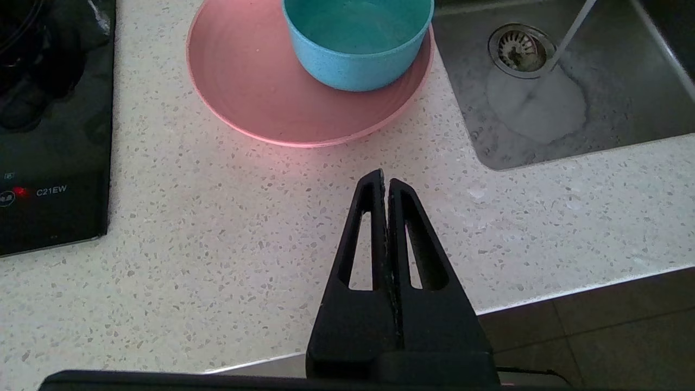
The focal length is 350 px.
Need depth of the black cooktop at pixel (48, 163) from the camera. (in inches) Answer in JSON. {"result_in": 11.1}
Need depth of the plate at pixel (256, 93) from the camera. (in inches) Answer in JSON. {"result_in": 11.5}
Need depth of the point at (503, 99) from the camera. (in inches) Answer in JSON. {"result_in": 12.1}
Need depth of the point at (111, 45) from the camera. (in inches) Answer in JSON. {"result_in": 12.8}
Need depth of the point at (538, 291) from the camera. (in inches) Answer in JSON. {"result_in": 9.8}
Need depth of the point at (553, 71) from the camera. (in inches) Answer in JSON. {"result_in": 12.5}
